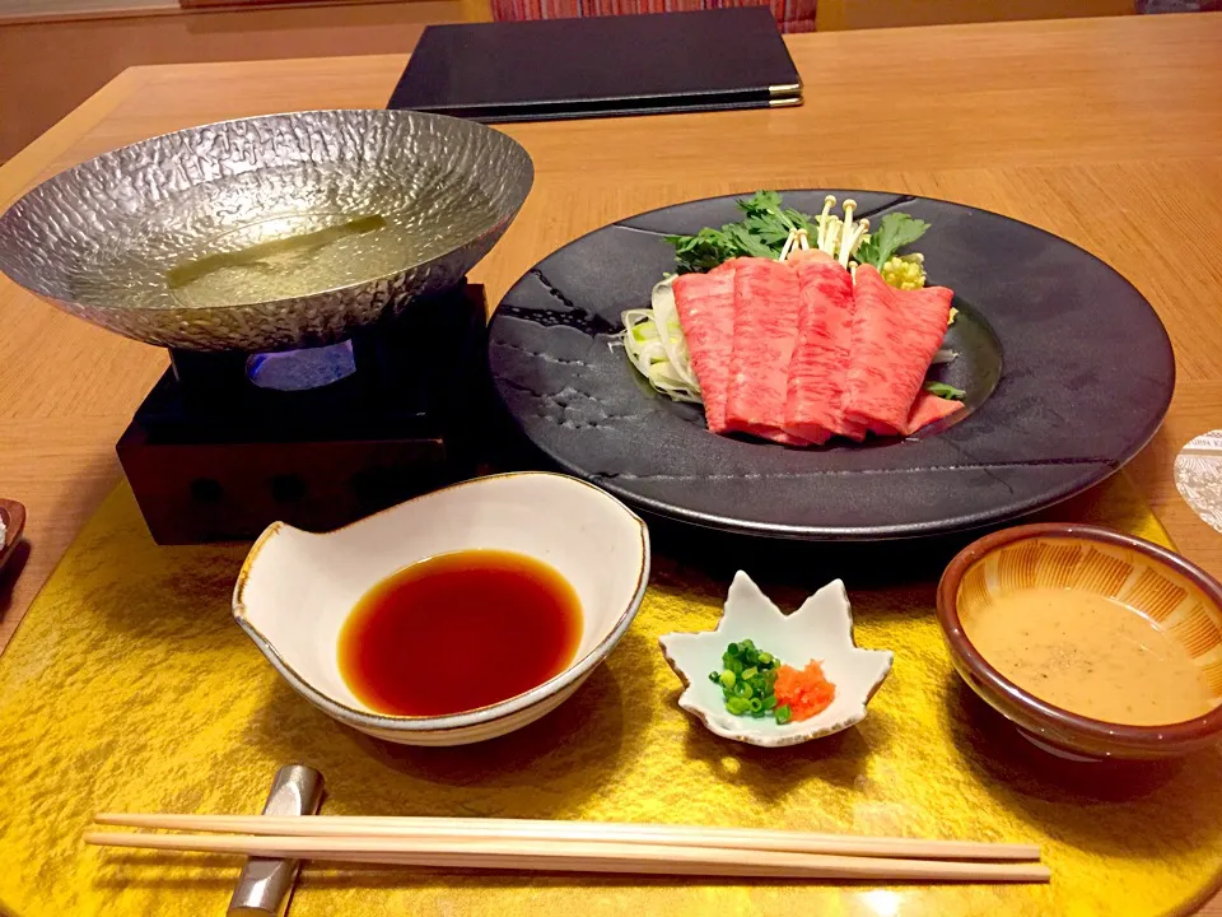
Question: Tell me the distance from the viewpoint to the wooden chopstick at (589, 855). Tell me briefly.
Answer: Roughly 37cm.

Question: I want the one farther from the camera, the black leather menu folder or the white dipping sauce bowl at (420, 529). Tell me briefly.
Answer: It's the black leather menu folder.

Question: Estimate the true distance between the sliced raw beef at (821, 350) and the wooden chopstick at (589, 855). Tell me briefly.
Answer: I get 22cm.

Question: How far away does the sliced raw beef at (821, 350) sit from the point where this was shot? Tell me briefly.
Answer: Roughly 50cm from the viewpoint.

